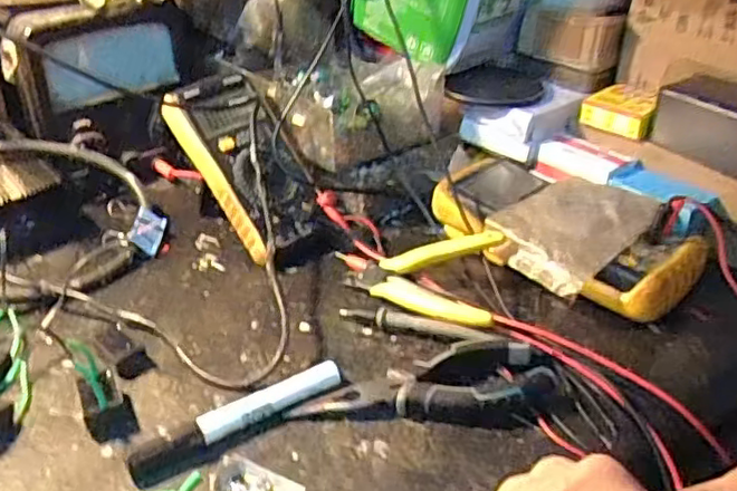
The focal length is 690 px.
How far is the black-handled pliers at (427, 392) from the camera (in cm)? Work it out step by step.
Edge pixels: (302, 403), (563, 401)
Physical span across the view ≈ 16.3 cm
Apparent span = √((563 − 302)² + (403 − 401)²) = 261 px
Distance from the camera = focal length × physical span ÷ apparent span = 690 × 16.3 ÷ 261 = 43.1 cm
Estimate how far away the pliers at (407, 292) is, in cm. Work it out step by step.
Edge pixels: (336, 253), (494, 323)
Physical span across the view ≈ 12.8 cm
Apparent span = √((494 − 336)² + (323 − 253)²) = 173 px
Distance from the camera = focal length × physical span ÷ apparent span = 690 × 12.8 ÷ 173 = 51.1 cm
